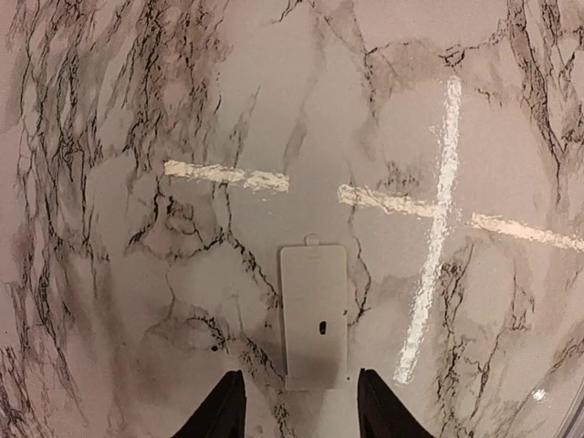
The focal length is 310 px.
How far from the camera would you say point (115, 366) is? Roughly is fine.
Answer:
By my estimate, point (115, 366) is 5 inches from the camera.
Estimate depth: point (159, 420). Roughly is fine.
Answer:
The camera sees point (159, 420) at a depth of 5 inches.
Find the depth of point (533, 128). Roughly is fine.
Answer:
Point (533, 128) sits 4 inches from the camera.
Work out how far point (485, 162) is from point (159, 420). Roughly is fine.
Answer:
Measured in 3D, the distance from point (485, 162) to point (159, 420) is 8 inches.
